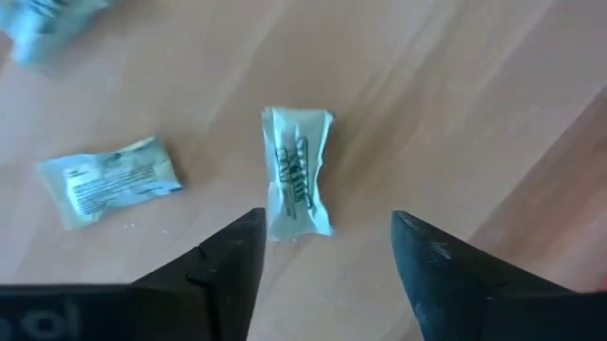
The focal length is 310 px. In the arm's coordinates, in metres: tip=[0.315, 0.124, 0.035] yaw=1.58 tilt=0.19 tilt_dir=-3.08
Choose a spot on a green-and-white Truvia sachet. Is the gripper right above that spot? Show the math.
Green-and-white Truvia sachet: pixel (296, 127)
Where the gripper would land: (328, 200)
Gap right in the image ≈ -0.015 m
Gap up in the image ≈ 0.034 m
Image right, in the arm's axes = (cos(yaw), sin(yaw)) = (cos(1.58), sin(1.58)) = (-0.009, 1.000)
Image up, in the arm's axes = (-sin(yaw), cos(yaw)) = (-1.000, -0.009)
Move = gap right · image right + gap up · image up = -0.015 · (-0.009, 1.000) + 0.034 · (-1.000, -0.009) = (-0.034, -0.015) m
Goal = tip + move = (0.315, 0.124) + (-0.034, -0.015) = (0.281, 0.109) m
Length of the move = √((-0.034)² + (-0.015)²) = 0.037 m
Lined up (within 0.02 m)? 0.037 ≥ 0.02, so no
